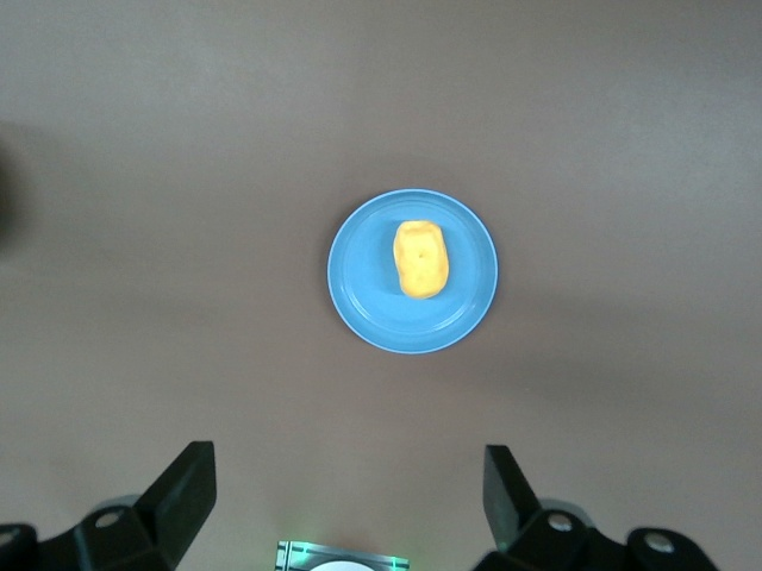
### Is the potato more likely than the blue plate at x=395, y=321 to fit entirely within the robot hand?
Yes

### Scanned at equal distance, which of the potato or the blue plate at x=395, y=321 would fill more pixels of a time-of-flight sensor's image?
The blue plate

